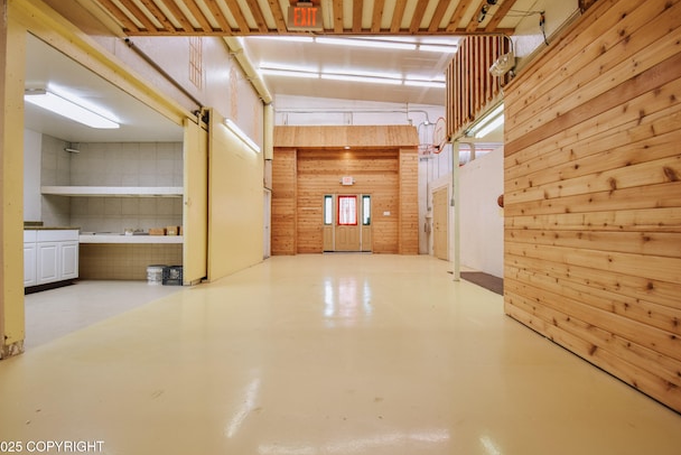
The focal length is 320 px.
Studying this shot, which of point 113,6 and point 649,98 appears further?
point 113,6

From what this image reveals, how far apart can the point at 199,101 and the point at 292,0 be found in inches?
122

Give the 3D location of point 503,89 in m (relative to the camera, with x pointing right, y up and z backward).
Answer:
(1.86, 1.58, -3.62)

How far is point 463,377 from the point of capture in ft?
6.53

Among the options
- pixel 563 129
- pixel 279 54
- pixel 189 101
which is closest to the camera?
pixel 563 129

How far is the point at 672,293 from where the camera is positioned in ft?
5.46

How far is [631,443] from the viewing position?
139 centimetres

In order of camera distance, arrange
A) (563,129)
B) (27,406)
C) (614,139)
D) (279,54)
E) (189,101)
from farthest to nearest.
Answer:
(279,54) > (189,101) > (563,129) > (614,139) > (27,406)

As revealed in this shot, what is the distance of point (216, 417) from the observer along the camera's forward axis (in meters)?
1.55

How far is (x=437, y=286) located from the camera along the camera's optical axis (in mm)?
5153

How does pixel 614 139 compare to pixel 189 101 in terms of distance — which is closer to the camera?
pixel 614 139

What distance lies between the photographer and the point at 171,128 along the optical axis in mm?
5108

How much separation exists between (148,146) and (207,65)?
6.01ft

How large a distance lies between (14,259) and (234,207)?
4.43 meters

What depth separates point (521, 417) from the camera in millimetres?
1567

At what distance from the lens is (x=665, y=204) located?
1705mm

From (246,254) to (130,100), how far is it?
4294mm

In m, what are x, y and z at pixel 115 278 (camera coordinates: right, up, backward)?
(-4.08, -0.92, -5.73)

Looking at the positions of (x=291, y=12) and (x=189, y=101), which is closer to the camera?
(x=291, y=12)

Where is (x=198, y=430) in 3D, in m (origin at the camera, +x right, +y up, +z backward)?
(-0.65, -0.93, -1.45)

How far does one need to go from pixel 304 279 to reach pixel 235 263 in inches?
74.4

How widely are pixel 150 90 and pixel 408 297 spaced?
14.0ft

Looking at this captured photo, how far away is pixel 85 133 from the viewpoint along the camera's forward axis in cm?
533
